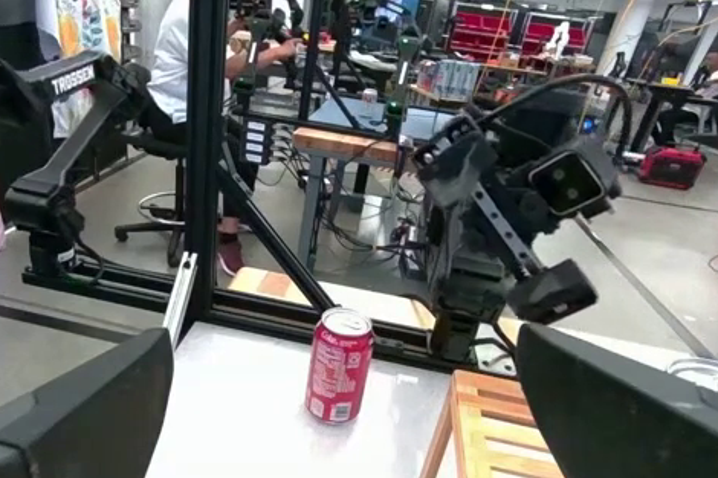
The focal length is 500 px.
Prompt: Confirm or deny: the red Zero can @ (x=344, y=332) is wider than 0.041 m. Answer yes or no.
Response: Yes.

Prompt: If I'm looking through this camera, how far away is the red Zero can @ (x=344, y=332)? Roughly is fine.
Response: 52 cm.

